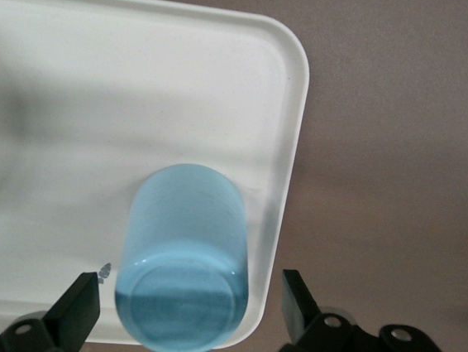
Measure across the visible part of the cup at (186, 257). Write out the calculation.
Physical size ≈ 5.3 cm
Edge pixels: (122, 257), (246, 257)
Size in pixels = 246 − 122 = 124 px
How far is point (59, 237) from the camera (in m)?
0.207
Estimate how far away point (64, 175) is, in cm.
19.7
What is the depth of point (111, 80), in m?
0.185
